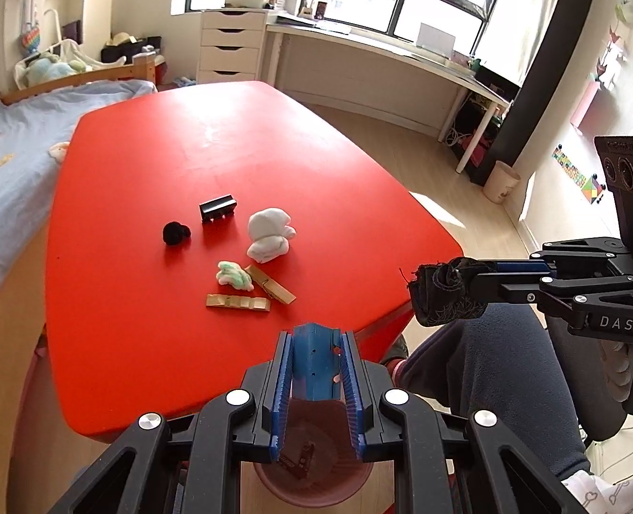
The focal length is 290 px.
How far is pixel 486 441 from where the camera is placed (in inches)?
2.13

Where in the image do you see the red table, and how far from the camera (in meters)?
(228, 149), 0.434 meters

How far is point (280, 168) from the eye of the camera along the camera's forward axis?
16.58 inches

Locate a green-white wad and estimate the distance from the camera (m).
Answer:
(232, 274), 0.260 m

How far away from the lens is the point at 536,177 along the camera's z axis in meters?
1.310

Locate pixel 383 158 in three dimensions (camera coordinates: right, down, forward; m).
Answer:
(0.380, -0.566, 1.573)

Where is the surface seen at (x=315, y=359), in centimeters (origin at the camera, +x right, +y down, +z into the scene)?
(0.0, 4.0, 10.8)

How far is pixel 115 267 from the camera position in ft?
0.831

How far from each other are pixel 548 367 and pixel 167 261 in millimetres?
429

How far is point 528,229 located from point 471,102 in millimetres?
1016

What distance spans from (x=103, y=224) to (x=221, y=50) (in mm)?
1379

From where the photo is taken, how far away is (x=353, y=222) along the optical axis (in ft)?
1.214

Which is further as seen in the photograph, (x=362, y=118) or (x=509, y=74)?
(x=362, y=118)

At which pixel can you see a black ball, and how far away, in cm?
(175, 232), 27.9 cm

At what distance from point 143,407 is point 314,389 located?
16.9cm

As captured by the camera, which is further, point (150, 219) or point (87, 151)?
point (87, 151)

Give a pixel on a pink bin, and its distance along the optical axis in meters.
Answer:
(313, 476), 0.505 meters

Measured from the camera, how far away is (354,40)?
1.171 metres

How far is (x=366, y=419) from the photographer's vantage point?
0.070 metres

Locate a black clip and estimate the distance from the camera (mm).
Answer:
(216, 206), 308 mm

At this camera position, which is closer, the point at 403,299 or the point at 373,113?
the point at 403,299

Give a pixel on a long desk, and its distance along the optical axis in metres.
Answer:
(384, 51), 1.163 metres

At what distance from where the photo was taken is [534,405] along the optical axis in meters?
0.207
